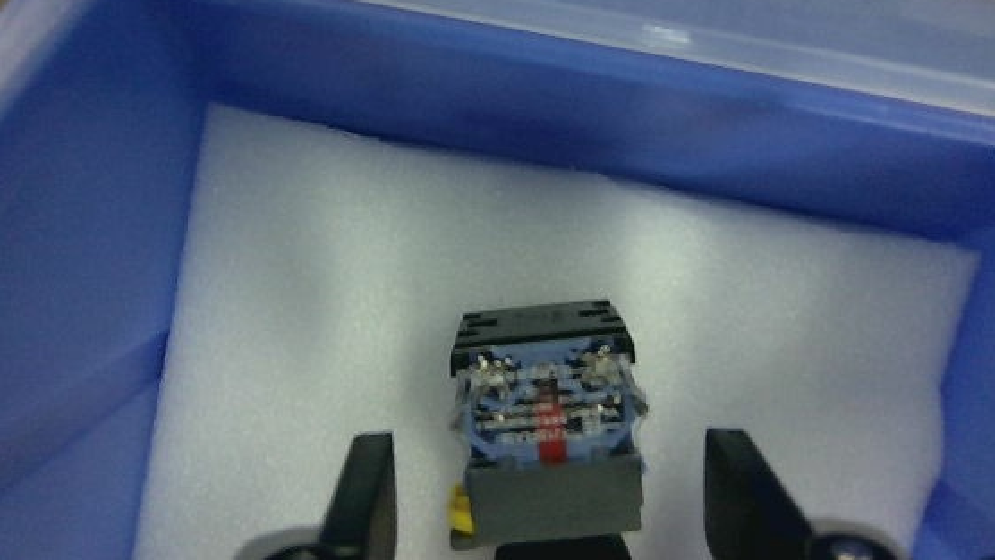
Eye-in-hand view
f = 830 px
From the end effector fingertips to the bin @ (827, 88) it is 8.8 centimetres.
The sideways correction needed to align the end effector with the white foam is 4.4 centimetres to the left.
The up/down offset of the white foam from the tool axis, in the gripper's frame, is 3.8 centimetres up.
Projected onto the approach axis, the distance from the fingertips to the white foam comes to 2.9 centimetres.
